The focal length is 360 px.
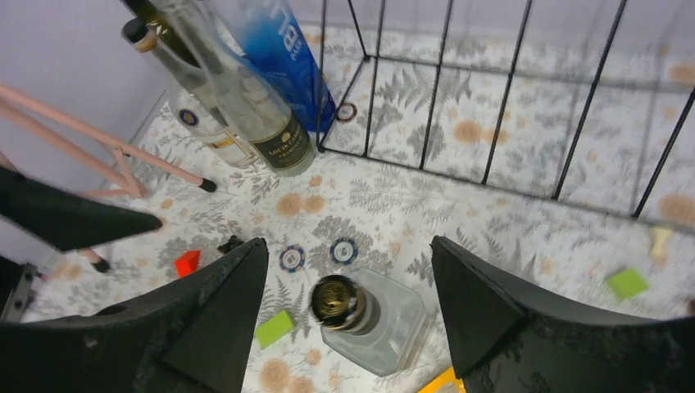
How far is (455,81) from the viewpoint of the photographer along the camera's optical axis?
56.3cm

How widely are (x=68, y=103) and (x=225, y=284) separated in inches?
30.50

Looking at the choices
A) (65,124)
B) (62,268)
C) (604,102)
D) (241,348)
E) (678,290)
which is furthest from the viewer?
(62,268)

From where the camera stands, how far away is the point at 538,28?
55.2 cm

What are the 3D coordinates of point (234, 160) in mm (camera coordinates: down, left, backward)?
(-66, 189, -576)

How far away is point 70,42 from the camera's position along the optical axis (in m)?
0.636

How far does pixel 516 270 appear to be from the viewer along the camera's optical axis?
428mm

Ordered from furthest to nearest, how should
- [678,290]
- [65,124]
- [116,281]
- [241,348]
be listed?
[116,281] > [65,124] > [678,290] > [241,348]

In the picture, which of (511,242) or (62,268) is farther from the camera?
(62,268)

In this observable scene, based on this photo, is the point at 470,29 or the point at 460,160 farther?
the point at 470,29

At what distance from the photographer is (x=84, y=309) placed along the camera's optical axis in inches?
22.47

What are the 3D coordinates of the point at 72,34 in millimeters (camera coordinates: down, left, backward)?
(-302, 506, -637)

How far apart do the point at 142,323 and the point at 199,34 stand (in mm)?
366

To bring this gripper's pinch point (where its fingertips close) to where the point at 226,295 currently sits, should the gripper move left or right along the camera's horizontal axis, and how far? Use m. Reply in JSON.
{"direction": "left", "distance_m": 0.035}

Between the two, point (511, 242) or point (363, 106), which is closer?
point (511, 242)

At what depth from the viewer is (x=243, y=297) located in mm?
118

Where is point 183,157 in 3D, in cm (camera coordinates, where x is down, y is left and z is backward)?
(-7.9, 30.7, -64.9)

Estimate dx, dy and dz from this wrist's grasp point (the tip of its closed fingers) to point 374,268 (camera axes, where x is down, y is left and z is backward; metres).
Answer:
(0.073, -0.033, -0.325)

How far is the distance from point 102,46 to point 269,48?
18.72 inches

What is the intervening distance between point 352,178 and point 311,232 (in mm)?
102

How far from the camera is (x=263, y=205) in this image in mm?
560

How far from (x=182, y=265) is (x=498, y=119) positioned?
1.693 feet

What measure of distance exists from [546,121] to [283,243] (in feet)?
1.362

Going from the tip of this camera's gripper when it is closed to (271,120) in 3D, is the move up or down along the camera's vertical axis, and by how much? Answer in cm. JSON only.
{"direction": "up", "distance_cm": 12.0}

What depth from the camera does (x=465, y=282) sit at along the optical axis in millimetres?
105

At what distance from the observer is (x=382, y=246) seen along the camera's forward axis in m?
0.483

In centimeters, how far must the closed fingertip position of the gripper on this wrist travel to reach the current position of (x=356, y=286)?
4.5
